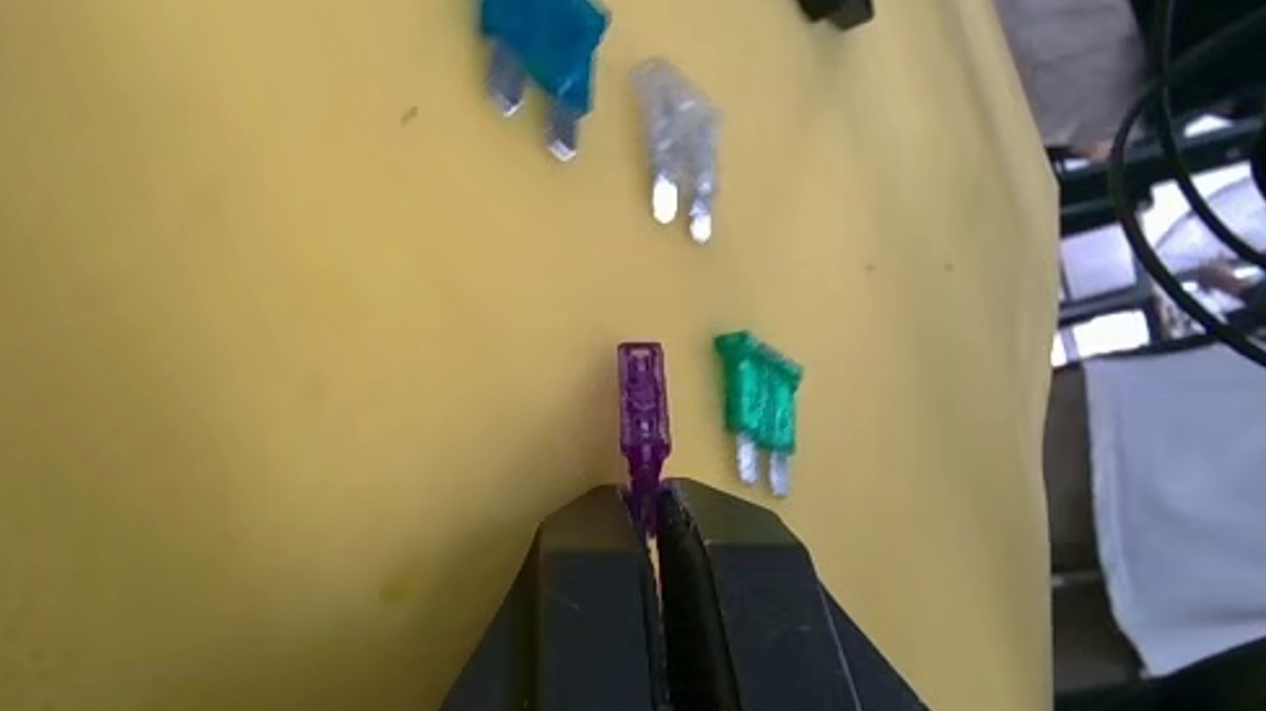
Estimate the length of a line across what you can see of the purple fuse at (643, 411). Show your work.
Physical size: about 2.0 cm
Edge pixels: (638, 342), (652, 536)
Size in the image = sqrt((652 - 638)^2 + (536 - 342)^2) = 195 px
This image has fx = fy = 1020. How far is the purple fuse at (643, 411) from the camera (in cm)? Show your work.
Depth = focal length * physical size / size in the image = 1020 * 2.0 / 195 = 10.5 cm
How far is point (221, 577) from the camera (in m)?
0.065
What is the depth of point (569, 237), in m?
0.107
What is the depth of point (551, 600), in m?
0.074
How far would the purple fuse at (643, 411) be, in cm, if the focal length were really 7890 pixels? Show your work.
Depth = focal length * physical size / size in the image = 7890 * 2.0 / 195 = 80.9 cm
